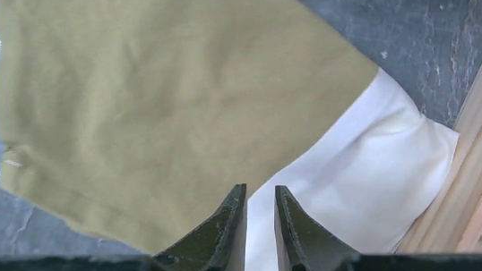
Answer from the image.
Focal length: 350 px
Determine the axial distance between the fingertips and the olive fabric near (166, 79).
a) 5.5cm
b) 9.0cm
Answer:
a)
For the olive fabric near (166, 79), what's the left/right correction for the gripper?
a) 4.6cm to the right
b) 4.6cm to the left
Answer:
b)
